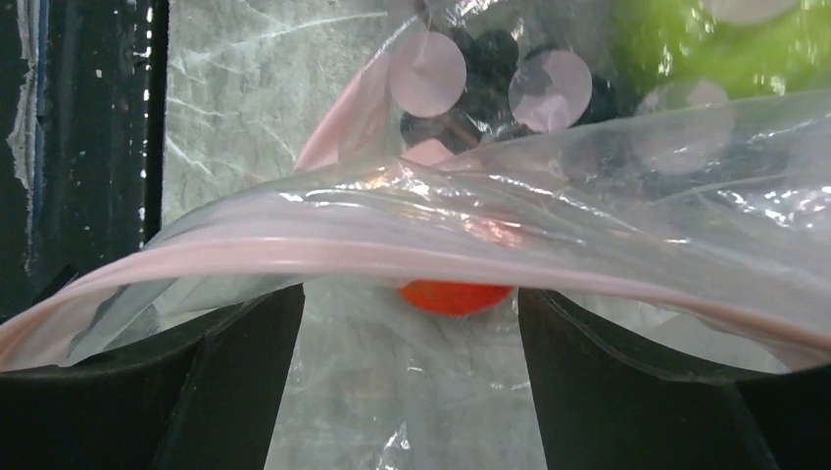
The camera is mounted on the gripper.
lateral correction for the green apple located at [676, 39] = Right.
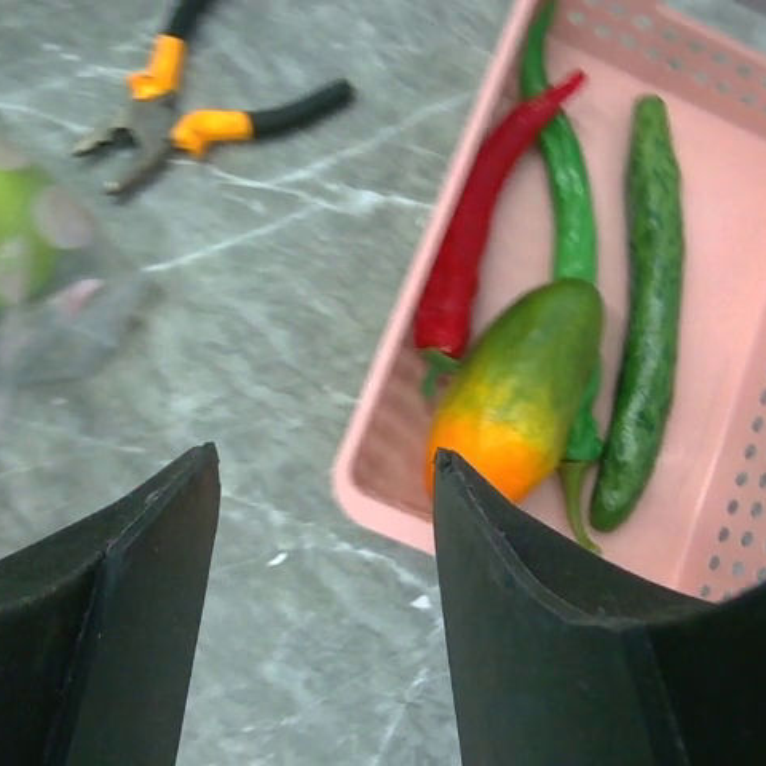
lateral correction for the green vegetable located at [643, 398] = Right.
